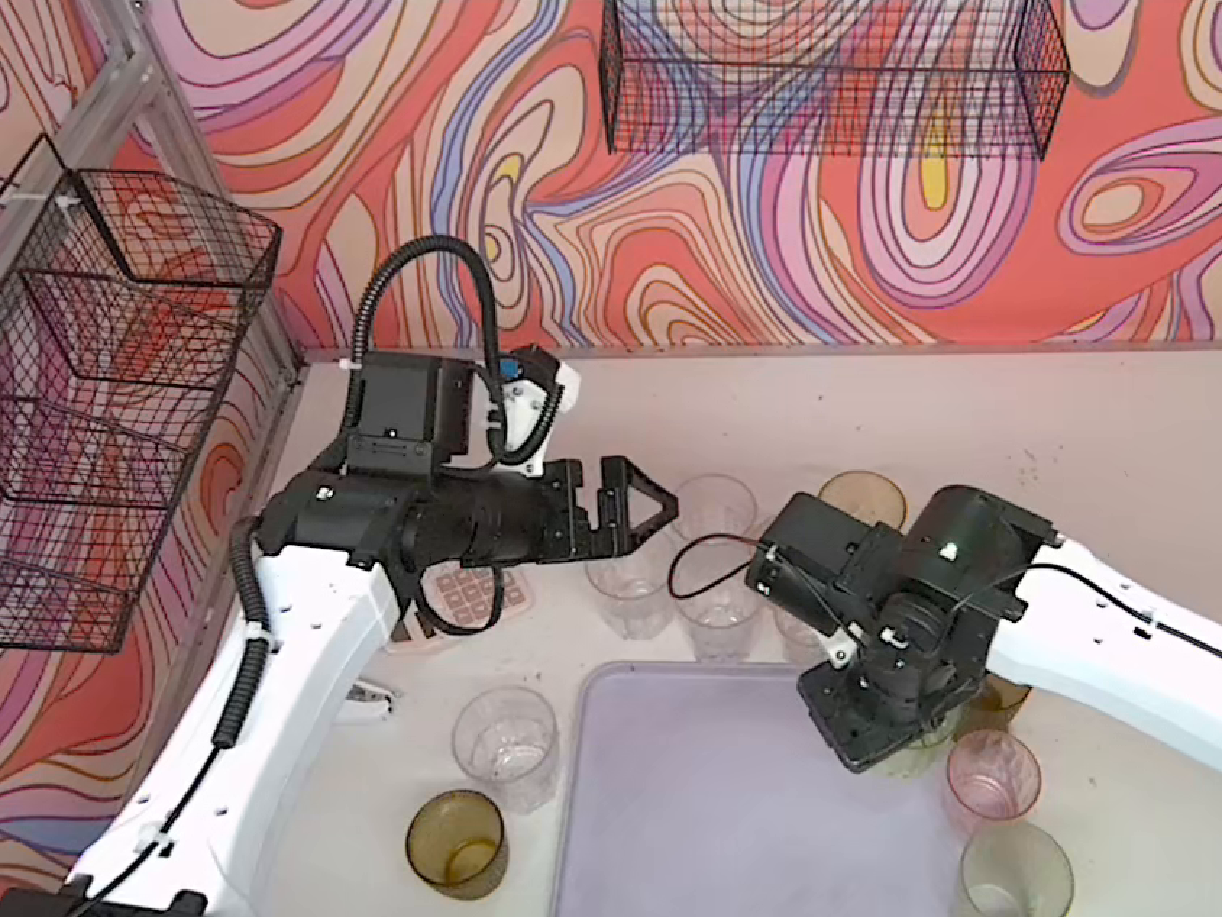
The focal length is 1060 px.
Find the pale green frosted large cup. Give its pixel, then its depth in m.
(1014, 882), 0.837 m
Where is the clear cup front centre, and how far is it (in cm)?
(768, 904), 84.1 cm
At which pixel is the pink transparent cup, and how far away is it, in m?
(995, 774), 0.891 m
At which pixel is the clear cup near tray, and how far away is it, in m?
(507, 738), 0.916 m
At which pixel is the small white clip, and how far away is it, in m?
(371, 704), 0.935 m
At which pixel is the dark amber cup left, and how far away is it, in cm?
(458, 843), 85.7 cm
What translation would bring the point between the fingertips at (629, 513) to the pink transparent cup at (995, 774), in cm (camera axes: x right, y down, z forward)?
29.6, 22.4, 10.6
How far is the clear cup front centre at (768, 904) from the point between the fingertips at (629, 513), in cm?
33.4
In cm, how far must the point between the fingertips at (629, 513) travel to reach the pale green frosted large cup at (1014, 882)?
42.2
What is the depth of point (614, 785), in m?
0.915
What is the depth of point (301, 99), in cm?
101.3
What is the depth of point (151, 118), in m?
0.991
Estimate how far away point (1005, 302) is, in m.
1.217
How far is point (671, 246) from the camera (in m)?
1.164
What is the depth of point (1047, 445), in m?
1.148
